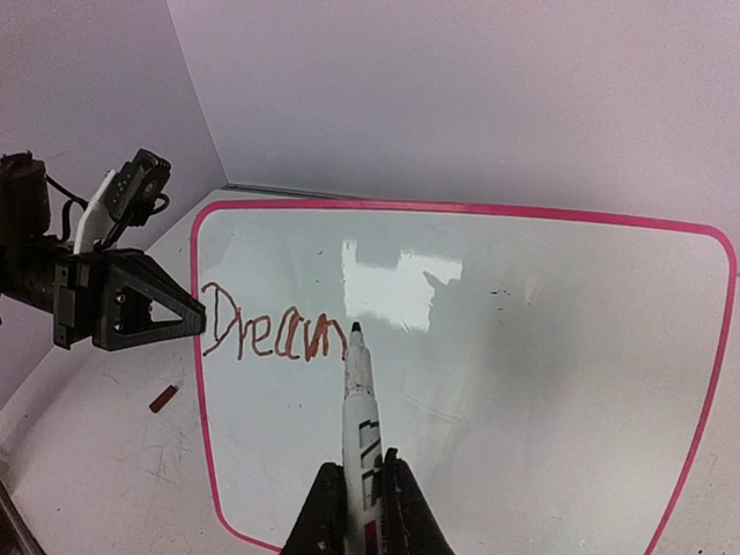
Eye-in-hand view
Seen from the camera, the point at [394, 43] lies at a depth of 20.4 inches.
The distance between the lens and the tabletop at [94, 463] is 15.4 inches.
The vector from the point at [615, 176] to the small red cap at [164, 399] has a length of 27.3 inches.
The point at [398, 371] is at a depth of 9.3 inches.
